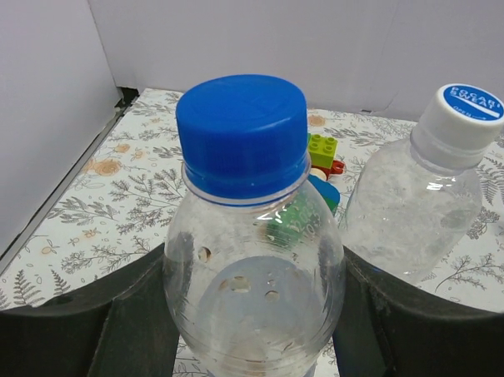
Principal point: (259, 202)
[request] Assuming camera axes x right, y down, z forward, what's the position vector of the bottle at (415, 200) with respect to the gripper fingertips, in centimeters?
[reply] (7.5, -1.9, 0.5)
